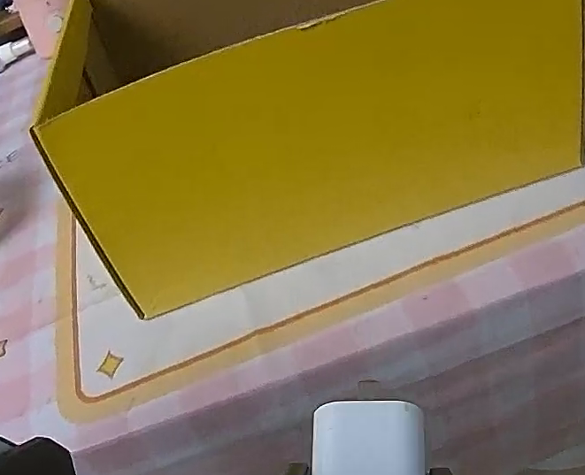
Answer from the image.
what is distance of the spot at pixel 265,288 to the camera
Around 31.6cm.
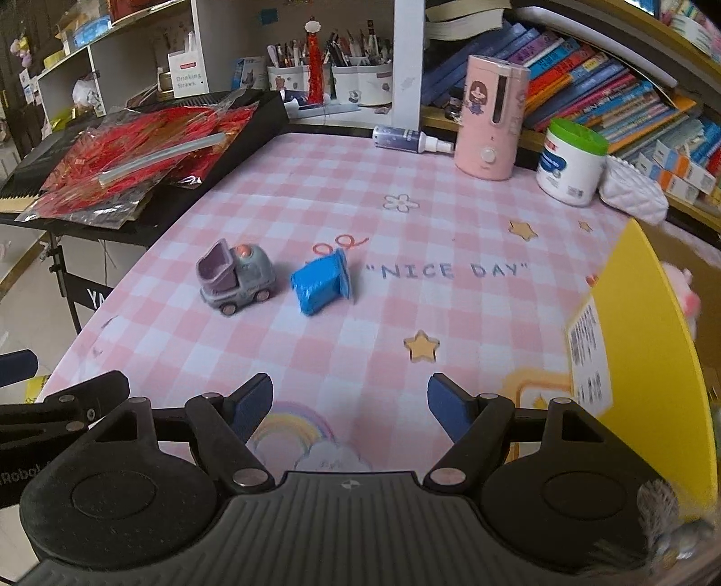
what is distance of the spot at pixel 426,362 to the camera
Around 22.8cm.
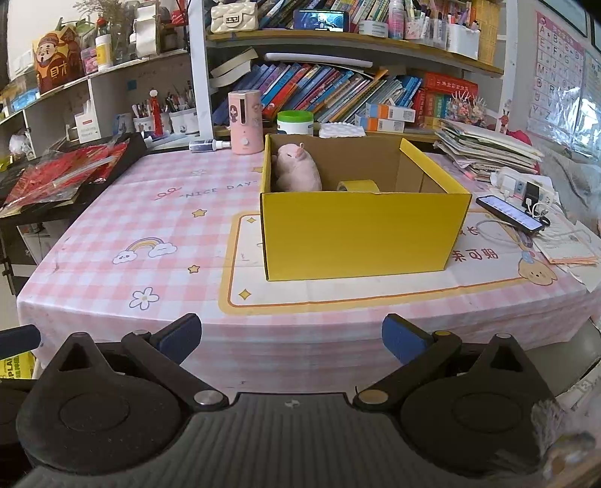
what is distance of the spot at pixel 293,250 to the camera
Around 30.5cm.
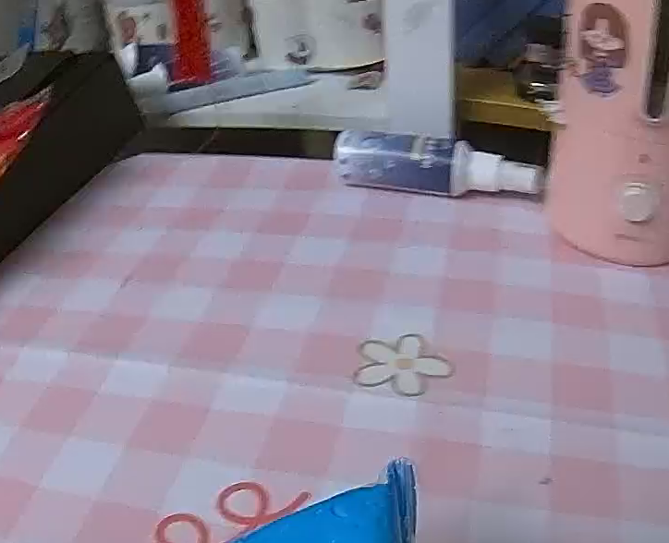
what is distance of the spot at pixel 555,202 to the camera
Around 35.6cm.
